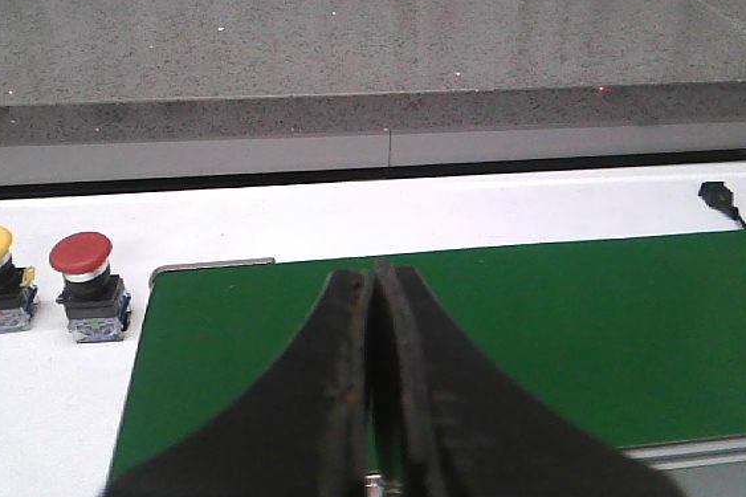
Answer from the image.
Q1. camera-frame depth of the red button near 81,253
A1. 43 centimetres, roughly.

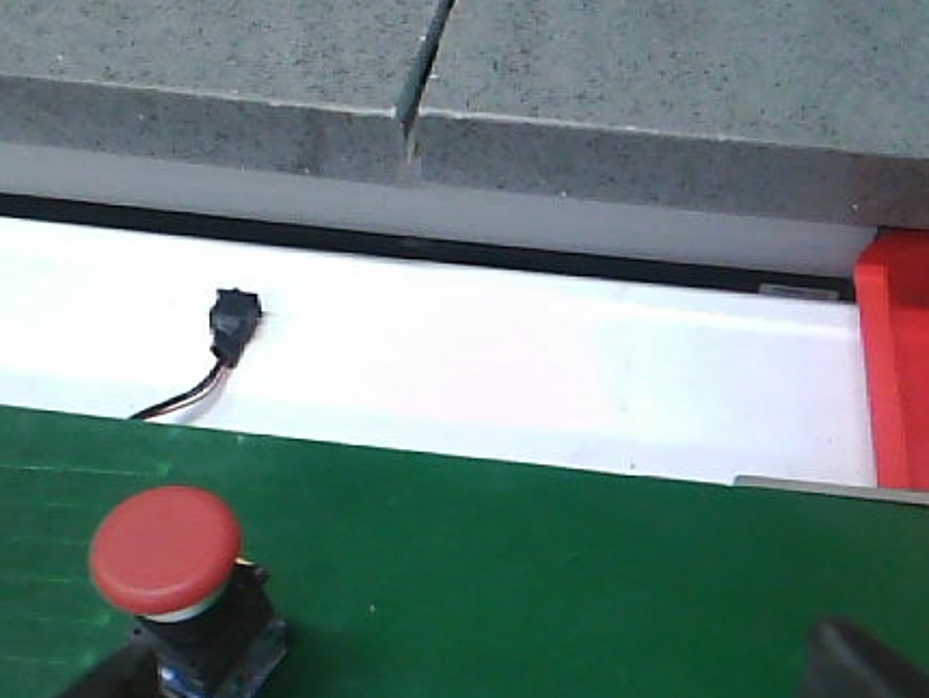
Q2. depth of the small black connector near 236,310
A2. 51 centimetres, roughly.

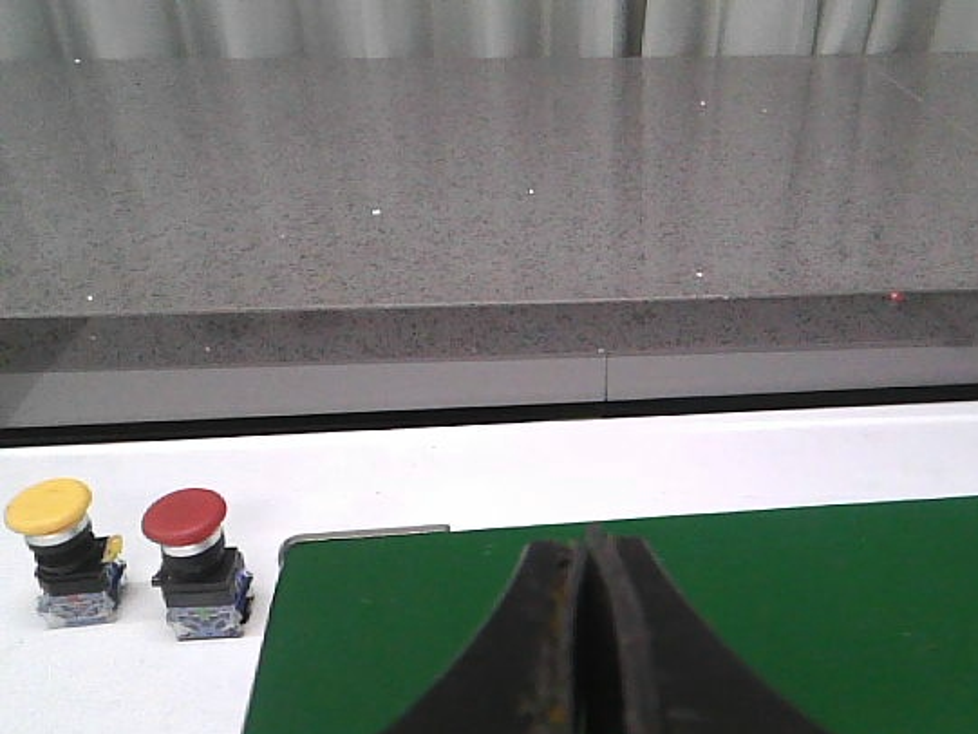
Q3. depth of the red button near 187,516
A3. 43 centimetres, roughly.

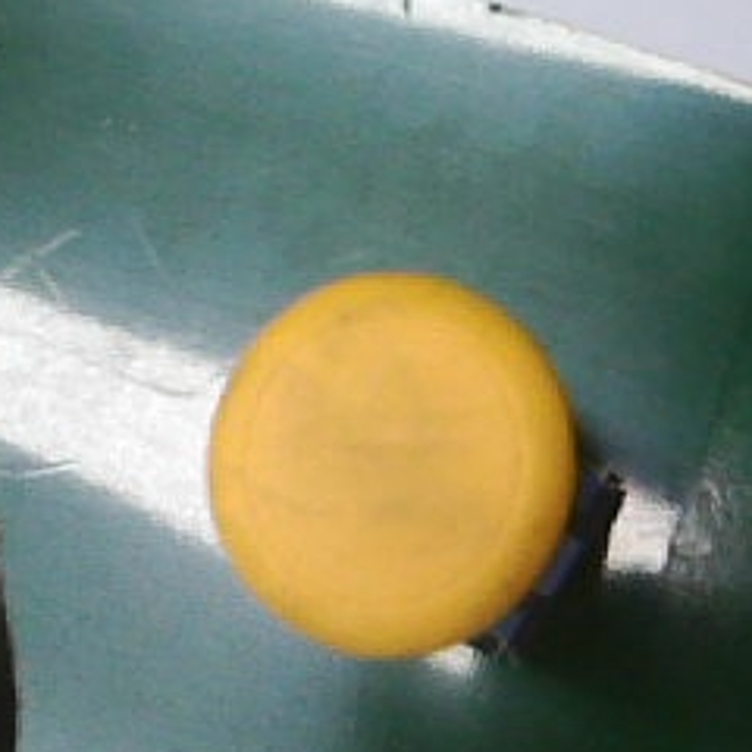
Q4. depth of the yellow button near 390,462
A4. 15 centimetres, roughly.

